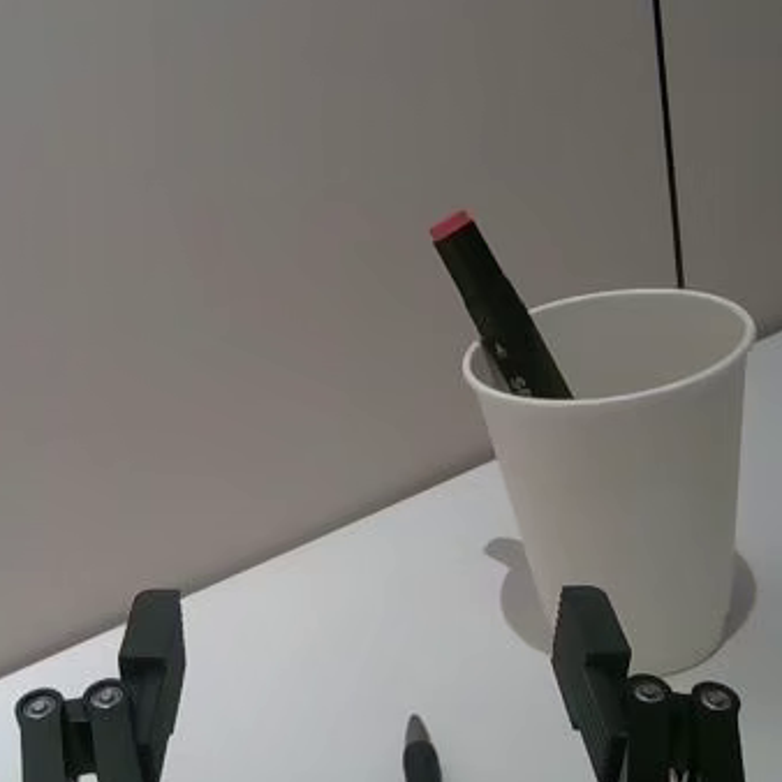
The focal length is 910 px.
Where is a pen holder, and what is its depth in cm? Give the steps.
Pixel: (621, 473)
Edges: (500, 466), (735, 487)
Span in pixels = sqrt((735 - 500)**2 + (487 - 466)**2) = 236 px
Actual span ~ 7.2 cm
Distance = focal length * actual span / span in pixels = 910 * 7.2 / 236 = 27.8 cm
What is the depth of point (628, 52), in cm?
43.2
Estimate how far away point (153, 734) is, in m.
0.15
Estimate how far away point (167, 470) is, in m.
0.41
